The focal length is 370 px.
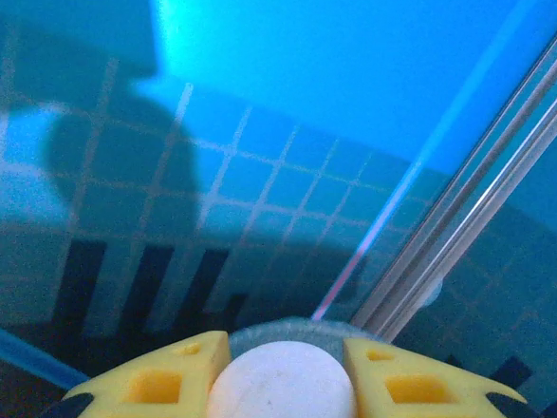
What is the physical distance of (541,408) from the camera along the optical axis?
1.005 feet

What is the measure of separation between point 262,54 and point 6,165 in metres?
0.138

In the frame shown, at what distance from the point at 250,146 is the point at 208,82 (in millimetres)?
49

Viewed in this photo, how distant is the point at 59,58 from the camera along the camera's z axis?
16.2 cm

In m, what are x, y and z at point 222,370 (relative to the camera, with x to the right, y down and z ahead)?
(-0.011, 0.033, 0.075)

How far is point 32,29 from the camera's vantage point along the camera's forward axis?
0.152m

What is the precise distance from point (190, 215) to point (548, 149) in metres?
0.311

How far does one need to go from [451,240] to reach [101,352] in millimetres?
319

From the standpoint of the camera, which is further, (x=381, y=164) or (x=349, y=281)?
(x=349, y=281)

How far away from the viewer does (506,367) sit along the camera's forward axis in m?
0.330

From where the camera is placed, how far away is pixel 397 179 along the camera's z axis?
317mm

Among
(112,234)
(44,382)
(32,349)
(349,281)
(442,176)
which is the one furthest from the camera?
(349,281)

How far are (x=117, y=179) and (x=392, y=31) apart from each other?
7.35 inches

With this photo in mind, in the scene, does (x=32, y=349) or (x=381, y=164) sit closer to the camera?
(x=32, y=349)

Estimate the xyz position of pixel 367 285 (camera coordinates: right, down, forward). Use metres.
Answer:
(0.097, 0.083, 0.400)

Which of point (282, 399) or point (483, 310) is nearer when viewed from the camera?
point (282, 399)

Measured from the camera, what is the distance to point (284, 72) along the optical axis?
0.214 metres

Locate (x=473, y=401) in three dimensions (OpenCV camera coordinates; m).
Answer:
(0.032, 0.032, 0.060)

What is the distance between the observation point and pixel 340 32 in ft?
0.705

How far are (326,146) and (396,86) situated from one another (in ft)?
0.207

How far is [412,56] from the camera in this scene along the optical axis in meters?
0.249

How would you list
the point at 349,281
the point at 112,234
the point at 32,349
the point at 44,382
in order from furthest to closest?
the point at 349,281 → the point at 44,382 → the point at 32,349 → the point at 112,234

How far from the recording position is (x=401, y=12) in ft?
0.742
